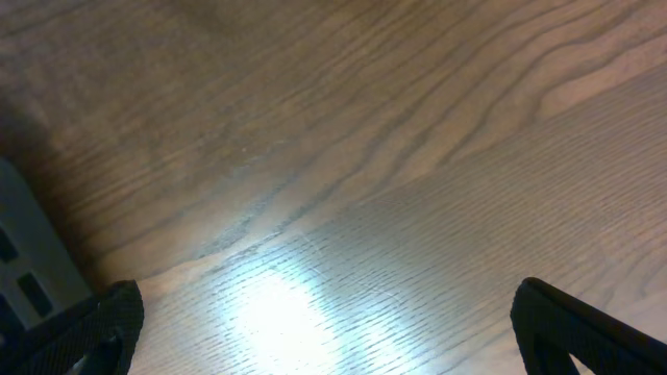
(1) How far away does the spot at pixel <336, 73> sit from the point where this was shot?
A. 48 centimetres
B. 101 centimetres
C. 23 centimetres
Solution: C
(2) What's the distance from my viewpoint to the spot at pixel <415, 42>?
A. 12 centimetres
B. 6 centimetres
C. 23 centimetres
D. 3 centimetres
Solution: C
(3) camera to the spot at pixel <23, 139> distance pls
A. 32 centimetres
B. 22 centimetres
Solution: B
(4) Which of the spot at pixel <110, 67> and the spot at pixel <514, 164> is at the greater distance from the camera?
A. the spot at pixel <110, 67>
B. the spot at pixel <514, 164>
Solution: B
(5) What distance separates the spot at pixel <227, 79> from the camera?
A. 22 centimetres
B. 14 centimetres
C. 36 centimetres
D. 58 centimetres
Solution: A
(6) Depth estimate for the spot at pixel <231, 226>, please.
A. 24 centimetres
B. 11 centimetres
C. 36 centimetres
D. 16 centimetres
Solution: A
